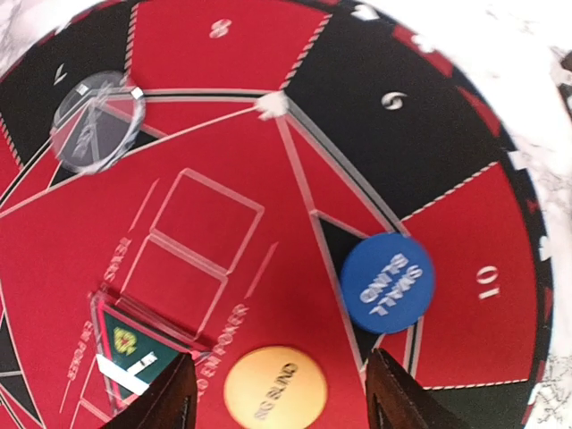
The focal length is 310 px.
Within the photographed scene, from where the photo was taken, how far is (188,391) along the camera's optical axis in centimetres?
8.3

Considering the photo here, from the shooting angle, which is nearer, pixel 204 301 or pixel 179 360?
pixel 179 360

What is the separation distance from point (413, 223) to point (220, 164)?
101mm

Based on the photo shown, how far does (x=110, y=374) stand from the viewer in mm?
132

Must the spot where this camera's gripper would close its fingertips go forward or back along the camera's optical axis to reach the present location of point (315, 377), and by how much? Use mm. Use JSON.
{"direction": "forward", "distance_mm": 39}

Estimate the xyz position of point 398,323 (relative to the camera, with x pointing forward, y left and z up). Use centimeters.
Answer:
(13.5, -5.8, -5.3)

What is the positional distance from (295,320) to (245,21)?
17.3cm

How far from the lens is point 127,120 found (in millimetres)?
150

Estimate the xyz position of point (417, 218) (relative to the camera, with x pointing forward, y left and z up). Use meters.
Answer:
(0.146, -0.070, -0.003)

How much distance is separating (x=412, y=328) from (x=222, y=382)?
3.84 inches

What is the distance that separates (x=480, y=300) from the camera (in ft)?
0.455

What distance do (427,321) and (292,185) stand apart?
0.097m

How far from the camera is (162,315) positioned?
139 millimetres

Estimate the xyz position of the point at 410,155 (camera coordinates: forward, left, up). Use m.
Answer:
(0.151, -0.069, 0.030)

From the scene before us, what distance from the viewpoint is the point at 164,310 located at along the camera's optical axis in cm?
14.0

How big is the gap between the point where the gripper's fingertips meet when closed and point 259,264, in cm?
5.7

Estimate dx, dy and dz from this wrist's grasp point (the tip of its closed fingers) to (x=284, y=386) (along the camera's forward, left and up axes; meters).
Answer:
(0.037, -0.002, -0.031)

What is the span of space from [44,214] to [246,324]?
0.442 ft

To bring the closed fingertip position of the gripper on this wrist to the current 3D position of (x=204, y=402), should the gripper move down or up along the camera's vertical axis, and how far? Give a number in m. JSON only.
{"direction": "down", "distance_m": 0.044}

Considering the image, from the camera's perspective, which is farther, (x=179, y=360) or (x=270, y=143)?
(x=270, y=143)

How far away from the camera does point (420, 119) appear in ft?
0.506

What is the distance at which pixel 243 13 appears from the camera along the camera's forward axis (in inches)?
6.52

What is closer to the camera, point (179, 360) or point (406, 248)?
point (179, 360)

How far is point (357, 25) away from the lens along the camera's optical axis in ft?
0.539

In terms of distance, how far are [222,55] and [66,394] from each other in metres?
0.221
